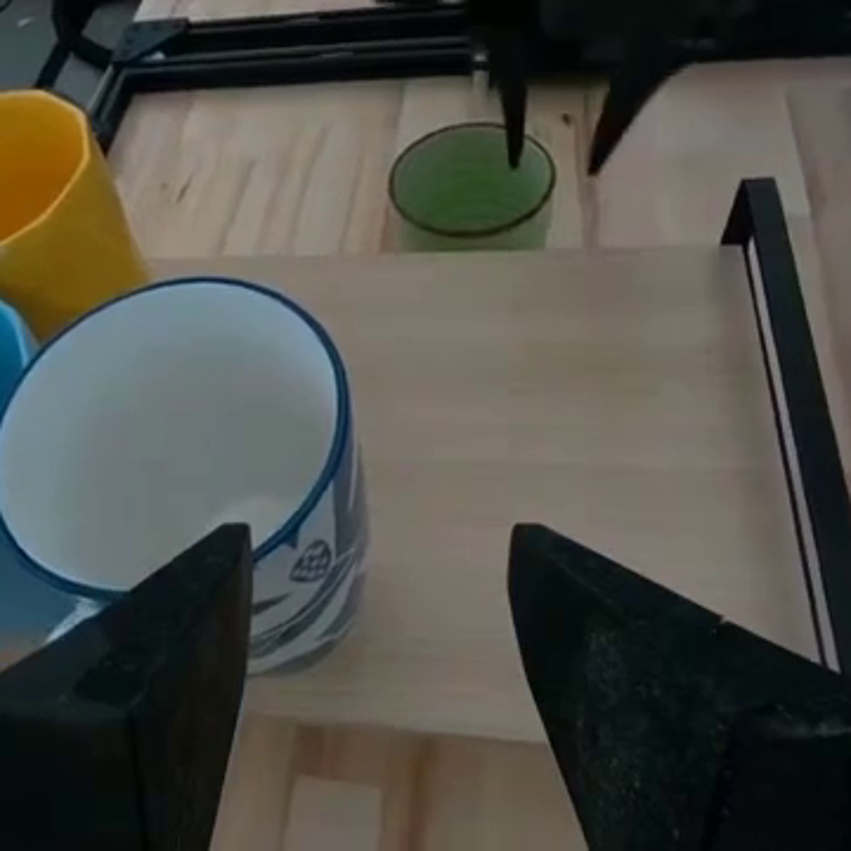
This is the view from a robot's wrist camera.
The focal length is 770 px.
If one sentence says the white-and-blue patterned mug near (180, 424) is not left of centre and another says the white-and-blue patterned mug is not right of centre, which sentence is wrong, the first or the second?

The first

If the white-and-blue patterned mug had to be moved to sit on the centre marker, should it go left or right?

Right

